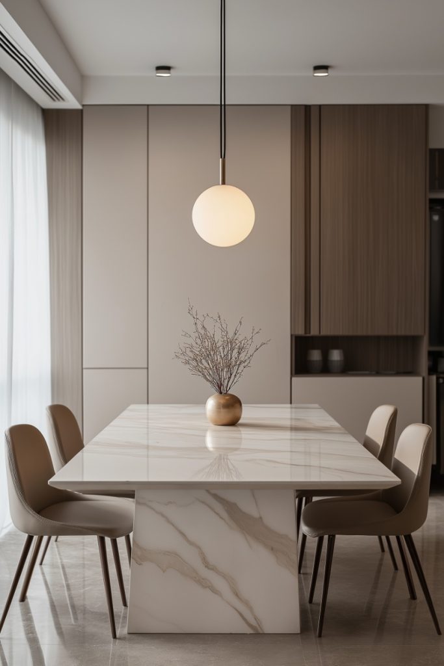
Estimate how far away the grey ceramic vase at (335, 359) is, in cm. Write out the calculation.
Endpoints: (336, 349), (336, 373)
True size ≈ 18.0 cm
Size in the image = 373 − 349 = 24 px
Focal length ≈ 690 px
Distance from the camera = focal length × true size ÷ size in the image = 690 × 18.0 ÷ 24 = 517.5 cm
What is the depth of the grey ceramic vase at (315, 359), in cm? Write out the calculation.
Endpoints: (314, 349), (315, 373)
True size ≈ 17.9 cm
Size in the image = √((315 − 314)² + (373 − 349)²) = 24 px
Distance from the camera = focal length × true size ÷ size in the image = 690 × 17.9 ÷ 24 = 514.6 cm
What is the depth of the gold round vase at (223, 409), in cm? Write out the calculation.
Endpoints: (205, 409), (242, 409)
True size ≈ 17.0 cm
Size in the image = 242 − 205 = 37 px
Distance from the camera = focal length × true size ÷ size in the image = 690 × 17.0 ÷ 37 = 317.0 cm
